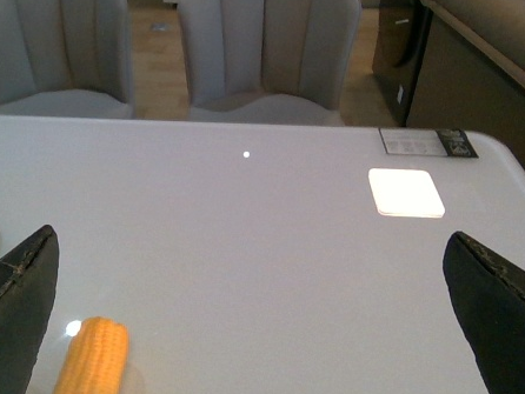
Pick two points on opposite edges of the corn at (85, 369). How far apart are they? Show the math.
True size ≈ 4.8 cm
Edge pixels: (64, 363), (120, 380)
Apparent size = √((120 − 64)² + (380 − 363)²) = 59 px
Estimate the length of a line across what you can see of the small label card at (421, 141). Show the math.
True size ≈ 14.0 cm
Edge pixels: (382, 141), (469, 143)
Apparent size = √((469 − 382)² + (143 − 141)²) = 87 px
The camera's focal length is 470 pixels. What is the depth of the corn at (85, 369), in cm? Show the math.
Depth = focal length × true size / apparent size = 470 × 4.8 / 59 = 38.2 cm
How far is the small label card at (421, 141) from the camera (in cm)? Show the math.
Depth = focal length × true size / apparent size = 470 × 14.0 / 87 = 75.6 cm
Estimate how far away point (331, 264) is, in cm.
54.5
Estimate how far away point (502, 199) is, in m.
0.642
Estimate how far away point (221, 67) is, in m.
1.287
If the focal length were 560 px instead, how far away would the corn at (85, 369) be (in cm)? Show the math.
Depth = focal length × true size / apparent size = 560 × 4.8 / 59 = 45.6 cm
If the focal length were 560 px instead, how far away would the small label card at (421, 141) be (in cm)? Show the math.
Depth = focal length × true size / apparent size = 560 × 14.0 / 87 = 90.1 cm
